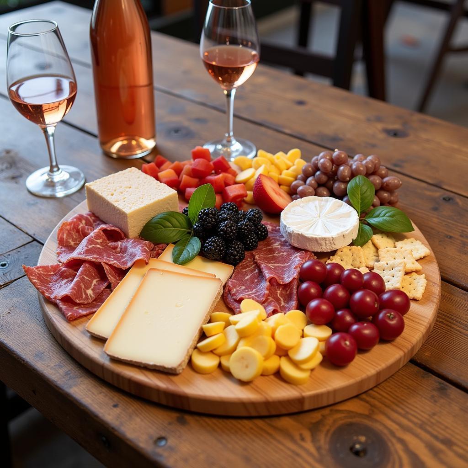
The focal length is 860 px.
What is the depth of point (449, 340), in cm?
79.7
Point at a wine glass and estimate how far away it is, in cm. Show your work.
Location: (43, 95)
Opposite edges: (30, 19), (57, 196)
Size in pixels = sqrt((57 - 30)^2 + (196 - 19)^2) = 179 px
Physical size ≈ 19.1 cm
Depth = focal length * physical size / size in pixels = 860 * 19.1 / 179 = 91.8 cm
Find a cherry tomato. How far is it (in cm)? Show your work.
Location: (340, 348)
Opposite edges: (338, 365), (342, 332)
Size in pixels = sqrt((342 - 338)^2 + (365 - 332)^2) = 33 px
Physical size ≈ 2.8 cm
Depth = focal length * physical size / size in pixels = 860 * 2.8 / 33 = 73.0 cm
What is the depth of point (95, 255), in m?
0.834
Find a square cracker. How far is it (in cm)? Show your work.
Location: (400, 256)
Opposite edges: (378, 249), (422, 267)
Size in pixels = sqrt((422 - 378)^2 + (267 - 249)^2) = 48 px
Physical size ≈ 4.6 cm
Depth = focal length * physical size / size in pixels = 860 * 4.6 / 48 = 82.4 cm
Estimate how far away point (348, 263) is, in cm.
85.2
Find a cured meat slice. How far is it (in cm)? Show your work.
Location: (69, 281)
Opposite edges: (27, 277), (107, 284)
Size in pixels = sqrt((107 - 27)^2 + (284 - 277)^2) = 80 px
Physical size ≈ 7.6 cm
Depth = focal length * physical size / size in pixels = 860 * 7.6 / 80 = 81.7 cm
